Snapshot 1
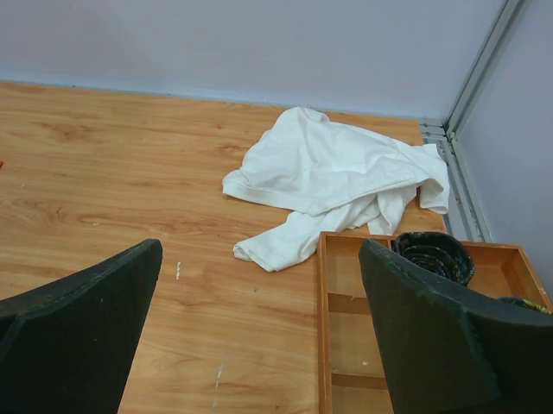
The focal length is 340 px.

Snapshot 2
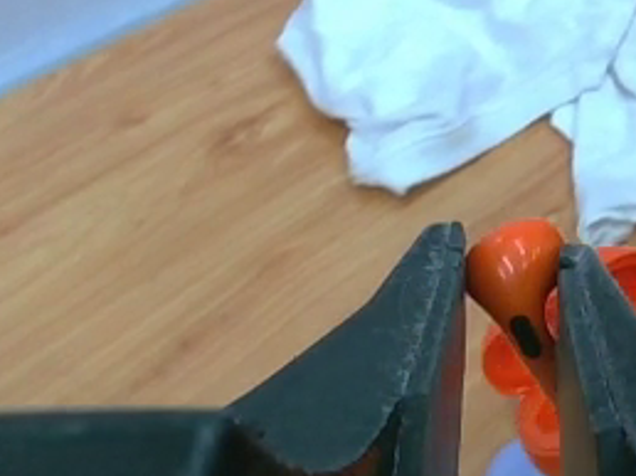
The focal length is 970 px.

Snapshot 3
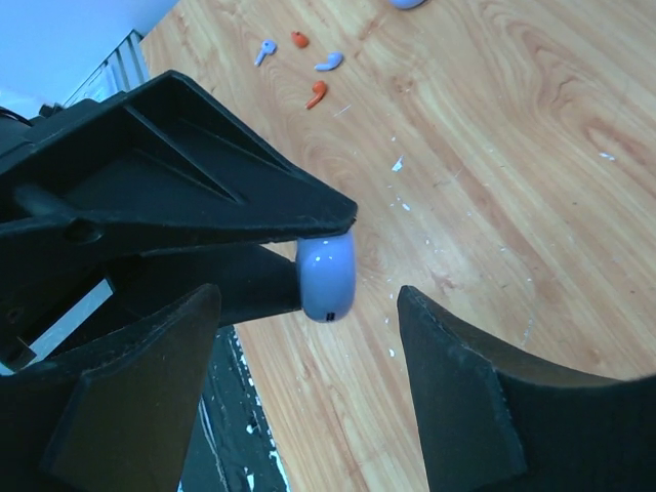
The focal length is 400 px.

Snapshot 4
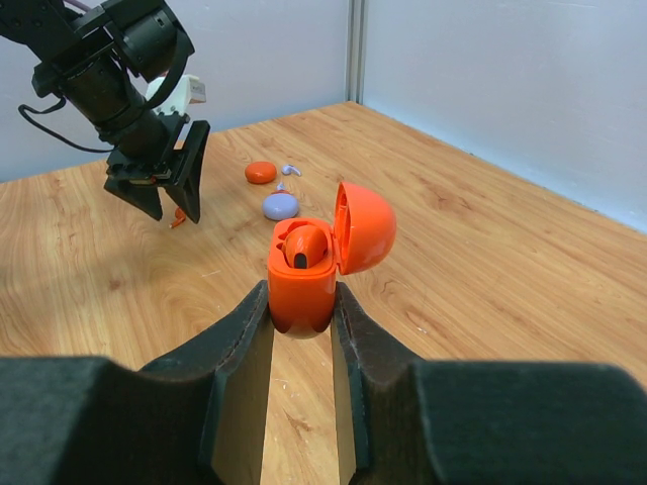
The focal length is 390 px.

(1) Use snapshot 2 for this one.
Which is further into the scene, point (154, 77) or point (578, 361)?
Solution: point (154, 77)
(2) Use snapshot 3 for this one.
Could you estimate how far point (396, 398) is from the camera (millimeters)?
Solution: 317 millimetres
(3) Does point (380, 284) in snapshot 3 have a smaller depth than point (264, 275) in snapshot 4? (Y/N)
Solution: Y
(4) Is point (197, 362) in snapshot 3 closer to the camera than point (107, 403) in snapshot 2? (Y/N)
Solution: Y
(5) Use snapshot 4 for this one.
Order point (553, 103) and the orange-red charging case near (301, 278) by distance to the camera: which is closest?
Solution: the orange-red charging case near (301, 278)
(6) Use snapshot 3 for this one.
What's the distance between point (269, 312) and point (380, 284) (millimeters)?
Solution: 195 millimetres
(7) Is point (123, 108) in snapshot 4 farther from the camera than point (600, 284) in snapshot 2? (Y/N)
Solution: Y
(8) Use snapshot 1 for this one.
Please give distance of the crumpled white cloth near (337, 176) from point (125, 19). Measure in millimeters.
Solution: 516 millimetres
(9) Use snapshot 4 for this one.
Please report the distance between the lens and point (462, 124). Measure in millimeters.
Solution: 717 millimetres
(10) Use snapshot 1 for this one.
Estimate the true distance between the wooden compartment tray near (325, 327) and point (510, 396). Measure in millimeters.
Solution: 314 millimetres
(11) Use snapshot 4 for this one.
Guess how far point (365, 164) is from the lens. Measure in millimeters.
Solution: 662 millimetres
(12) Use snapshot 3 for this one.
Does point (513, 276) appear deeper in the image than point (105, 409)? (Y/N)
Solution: Y
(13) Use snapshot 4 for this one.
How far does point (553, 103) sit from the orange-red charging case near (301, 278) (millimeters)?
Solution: 617 millimetres
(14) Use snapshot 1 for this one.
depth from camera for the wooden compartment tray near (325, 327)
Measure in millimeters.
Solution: 360 millimetres
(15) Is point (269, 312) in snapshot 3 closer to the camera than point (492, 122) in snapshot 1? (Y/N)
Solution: Y
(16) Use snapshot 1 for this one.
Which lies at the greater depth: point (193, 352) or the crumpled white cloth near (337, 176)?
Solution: the crumpled white cloth near (337, 176)
